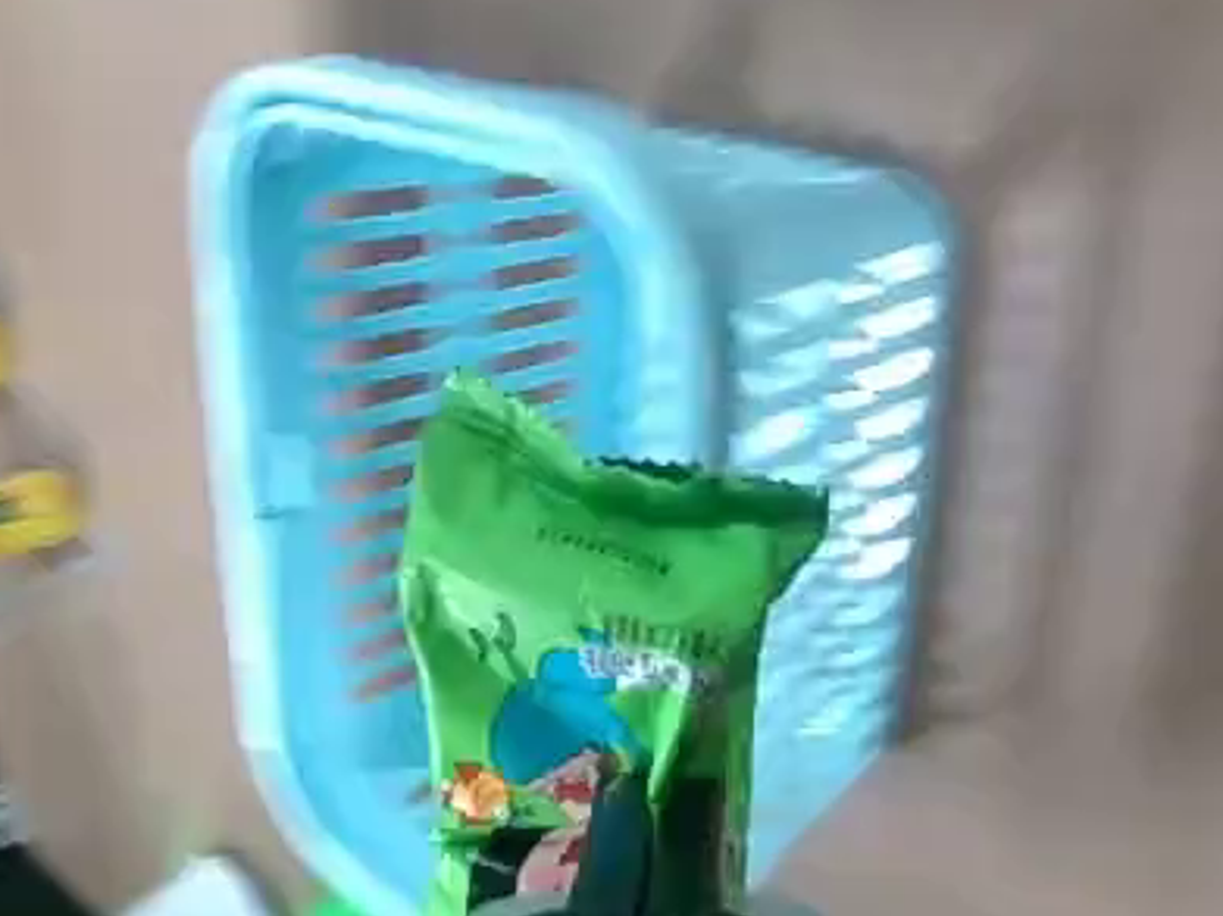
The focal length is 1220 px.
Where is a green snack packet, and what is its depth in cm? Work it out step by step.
Pixel: (586, 598)
Edge pixels: (421, 671), (750, 747)
Apparent size = √((750 − 421)² + (747 − 671)²) = 338 px
Real size ≈ 4.4 cm
Depth = focal length × real size ÷ apparent size = 1220 × 4.4 ÷ 338 = 15.9 cm
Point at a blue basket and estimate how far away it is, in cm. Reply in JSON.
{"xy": [699, 295], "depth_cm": 28.3}
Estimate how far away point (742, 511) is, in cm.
15.2
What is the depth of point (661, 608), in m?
0.148
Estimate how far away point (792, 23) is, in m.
0.461
